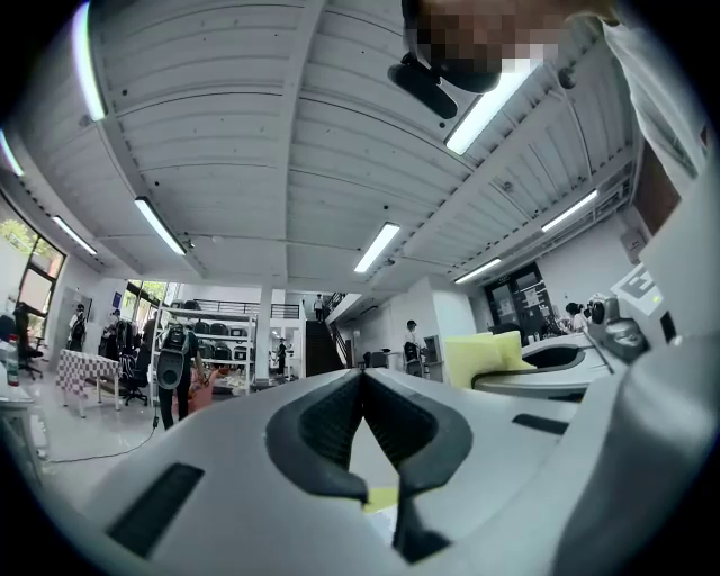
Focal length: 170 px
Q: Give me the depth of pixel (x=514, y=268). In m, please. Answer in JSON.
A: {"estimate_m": 3.68}
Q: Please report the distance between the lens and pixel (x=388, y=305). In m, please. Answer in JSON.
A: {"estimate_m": 5.23}
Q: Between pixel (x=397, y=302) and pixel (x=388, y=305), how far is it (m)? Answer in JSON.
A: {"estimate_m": 0.43}
